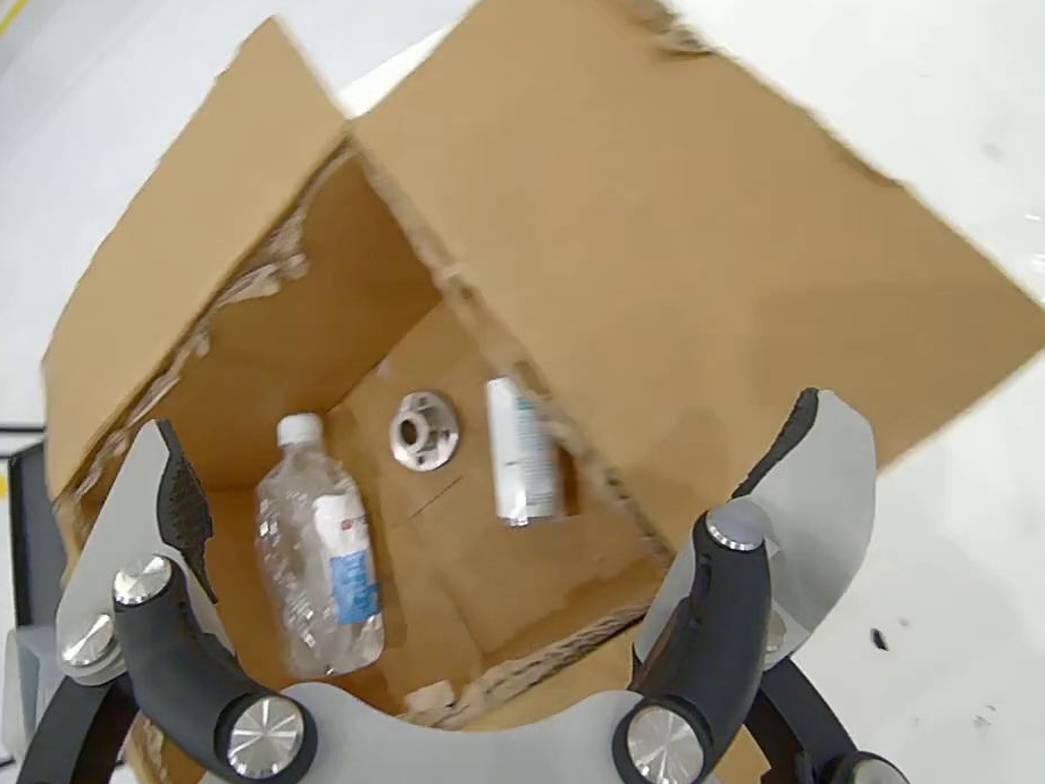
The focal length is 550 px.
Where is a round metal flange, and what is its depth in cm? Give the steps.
Position in the image: (421, 431)
Endpoints: (424, 391), (424, 470)
Apparent size = 470 - 391 = 79 px
True size ≈ 5.5 cm
Depth = focal length · true size / apparent size = 550 · 5.5 / 79 = 38.3 cm
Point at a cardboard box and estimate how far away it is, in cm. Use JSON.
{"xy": [584, 206], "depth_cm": 20.4}
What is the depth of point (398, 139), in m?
0.242
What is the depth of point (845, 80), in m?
0.286
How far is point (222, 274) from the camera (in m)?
0.282
